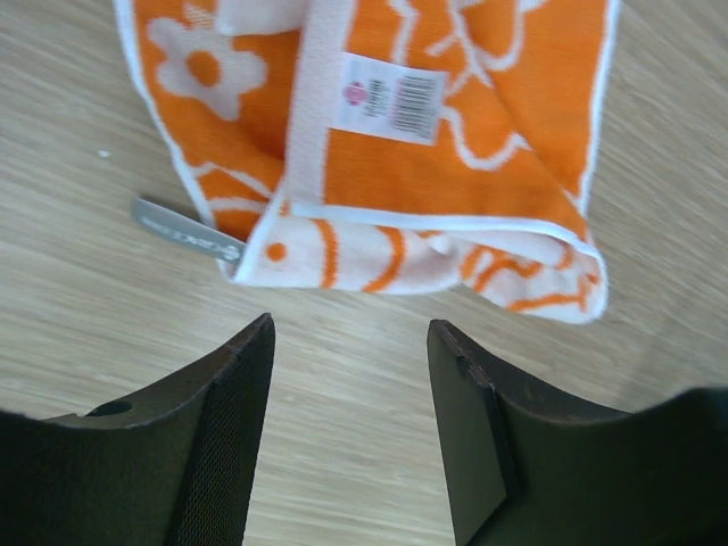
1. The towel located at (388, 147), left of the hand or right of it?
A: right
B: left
A
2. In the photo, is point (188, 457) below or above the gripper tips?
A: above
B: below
B
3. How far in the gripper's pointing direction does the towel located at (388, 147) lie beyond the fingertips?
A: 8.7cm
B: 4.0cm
A
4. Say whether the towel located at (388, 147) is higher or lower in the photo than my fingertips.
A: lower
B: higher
B
